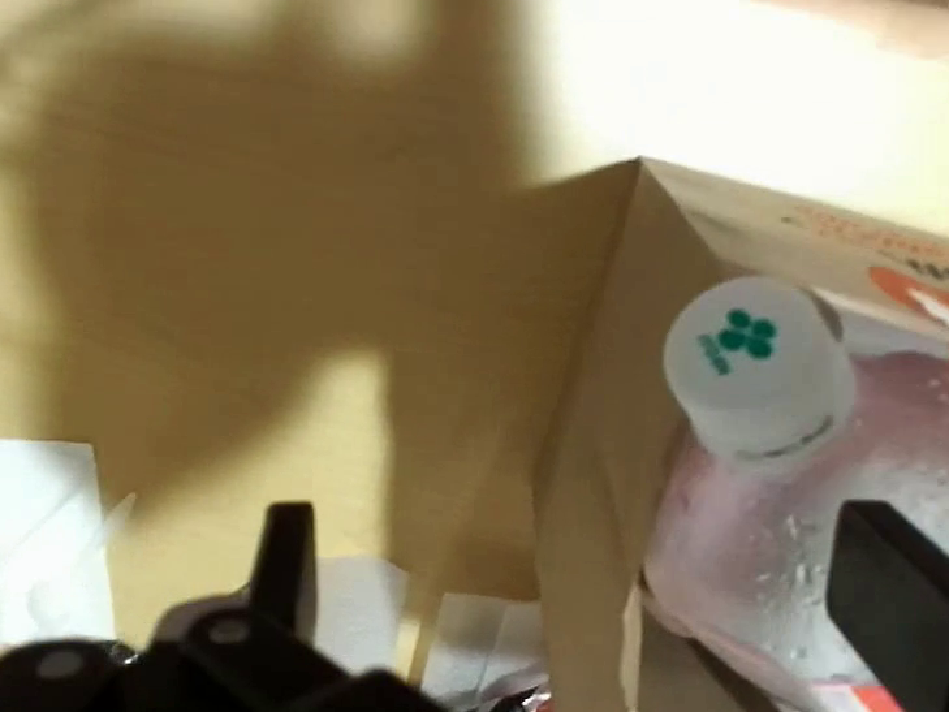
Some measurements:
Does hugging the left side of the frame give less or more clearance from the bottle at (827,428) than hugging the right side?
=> more
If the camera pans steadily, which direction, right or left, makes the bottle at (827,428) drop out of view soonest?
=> left
